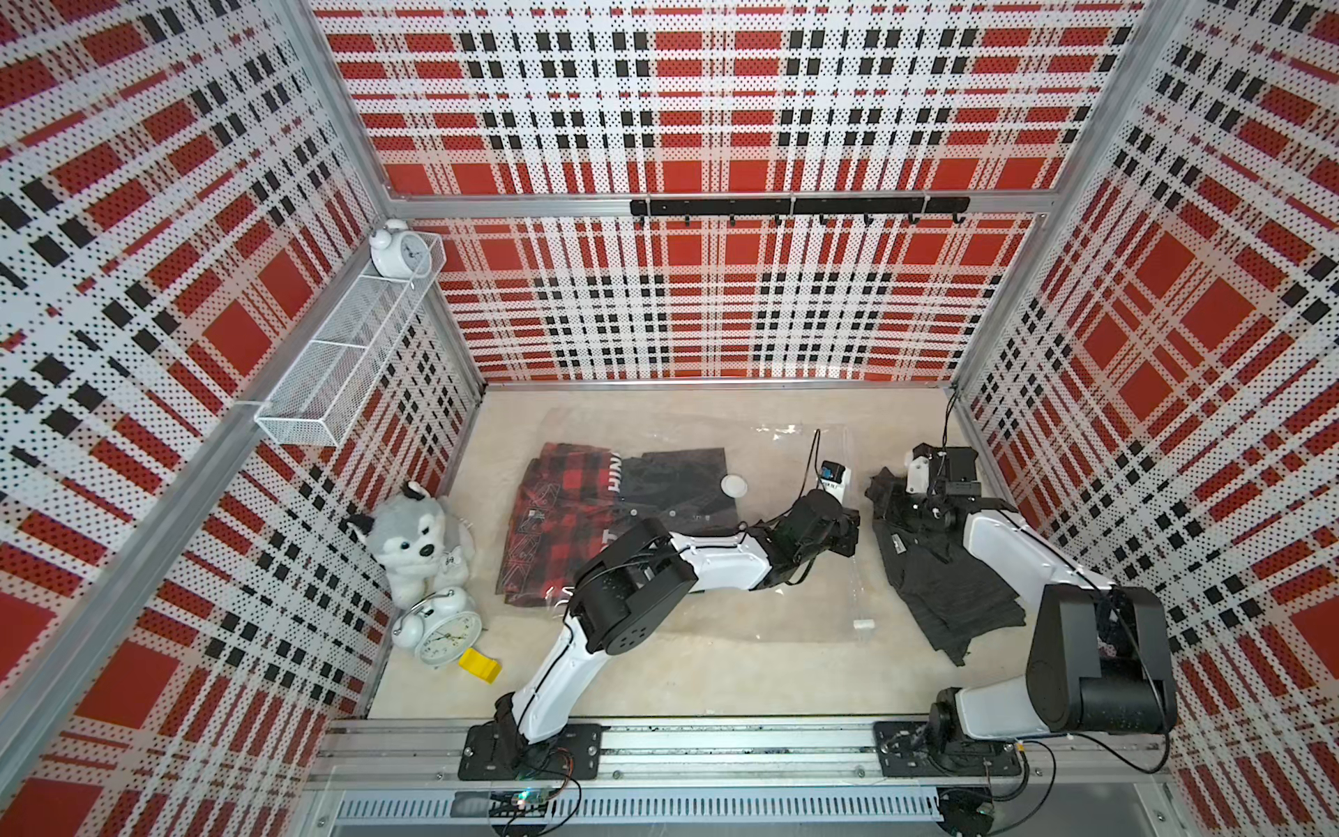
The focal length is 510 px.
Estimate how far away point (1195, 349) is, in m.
0.689
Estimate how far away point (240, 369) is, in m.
0.638
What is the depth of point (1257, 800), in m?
0.620
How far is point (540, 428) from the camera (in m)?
1.161
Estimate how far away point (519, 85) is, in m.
0.786
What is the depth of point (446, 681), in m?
0.819
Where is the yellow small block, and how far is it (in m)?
(488, 669), 0.808 m
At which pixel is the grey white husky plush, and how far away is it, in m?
(422, 547), 0.784 m
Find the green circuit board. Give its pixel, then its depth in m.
(529, 802), 0.708 m
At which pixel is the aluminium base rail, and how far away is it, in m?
(653, 775), 0.745 m
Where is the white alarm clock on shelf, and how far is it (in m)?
(396, 250), 0.810 m
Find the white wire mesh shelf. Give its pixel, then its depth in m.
(315, 402), 0.693 m
